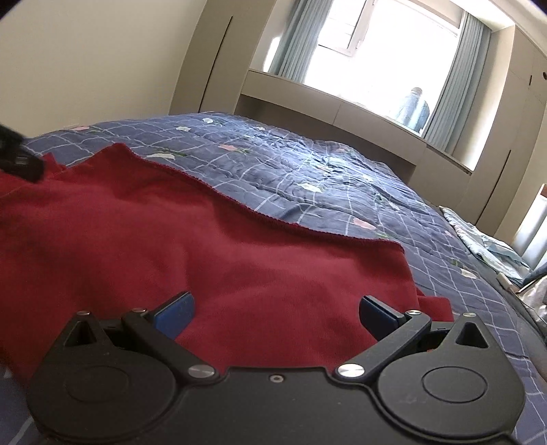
closer one (the point at (232, 153), the point at (321, 131)):
The point at (232, 153)
point-to-point distance the point at (88, 91)–the point at (137, 347):
148.3 cm
estimated depth of the point at (88, 91):
90.0 cm
farther object (the point at (248, 230) | the point at (137, 347)):
The point at (248, 230)
